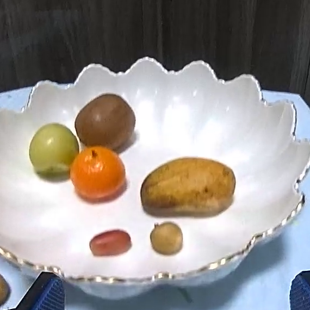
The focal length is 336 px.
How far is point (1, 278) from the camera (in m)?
0.212
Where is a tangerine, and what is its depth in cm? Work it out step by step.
Pixel: (98, 173)
Edges: (94, 146), (100, 202)
Span in the image = √((100 − 94)² + (202 − 146)²) = 56 px
True span ≈ 4.6 cm
Depth = focal length × true span ÷ span in the image = 336 × 4.6 ÷ 56 = 27.6 cm
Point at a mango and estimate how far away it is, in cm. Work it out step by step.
Pixel: (189, 186)
Edges: (141, 187), (235, 187)
Span in the image = 235 − 141 = 94 px
True span ≈ 7.3 cm
Depth = focal length × true span ÷ span in the image = 336 × 7.3 ÷ 94 = 26.1 cm
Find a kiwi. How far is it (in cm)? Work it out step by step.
Pixel: (105, 122)
Edges: (77, 115), (135, 127)
Span in the image = √((135 − 77)² + (127 − 115)²) = 59 px
True span ≈ 5.9 cm
Depth = focal length × true span ÷ span in the image = 336 × 5.9 ÷ 59 = 33.6 cm
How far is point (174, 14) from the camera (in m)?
0.635
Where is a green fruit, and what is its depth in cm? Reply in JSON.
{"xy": [54, 151], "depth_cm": 28.2}
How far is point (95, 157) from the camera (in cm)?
26.8
